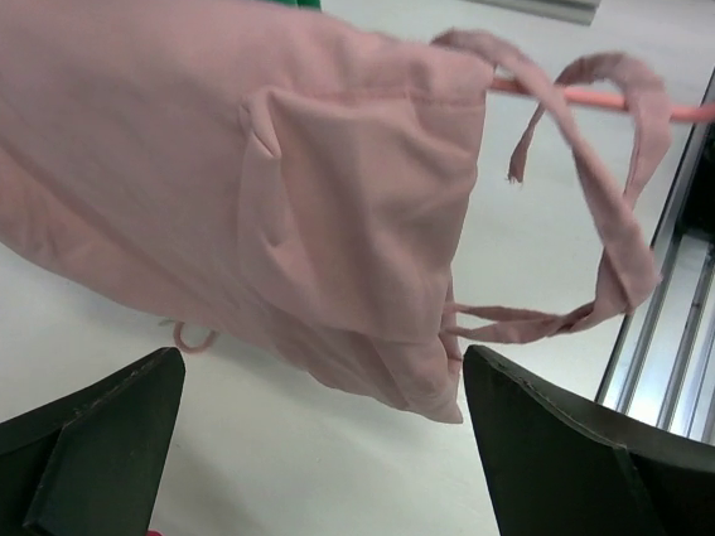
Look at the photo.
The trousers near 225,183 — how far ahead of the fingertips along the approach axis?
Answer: About 59 mm, forward only.
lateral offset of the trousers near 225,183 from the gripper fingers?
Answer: Just about 34 mm left.
